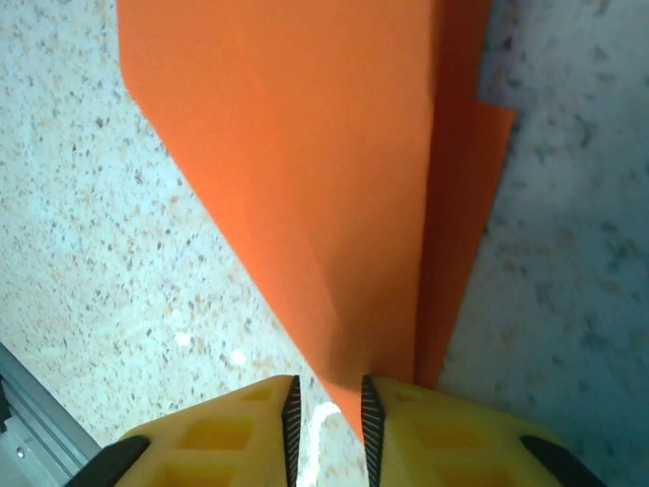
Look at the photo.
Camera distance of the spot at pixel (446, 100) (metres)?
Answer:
0.065m.
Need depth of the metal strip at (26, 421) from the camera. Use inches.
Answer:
12.4in.
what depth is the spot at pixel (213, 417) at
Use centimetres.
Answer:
7.0cm.
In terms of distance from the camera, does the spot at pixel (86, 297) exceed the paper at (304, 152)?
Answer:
Yes.
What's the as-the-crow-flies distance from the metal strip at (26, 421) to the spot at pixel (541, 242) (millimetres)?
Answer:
398mm.
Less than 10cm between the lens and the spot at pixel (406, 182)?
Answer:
Yes.
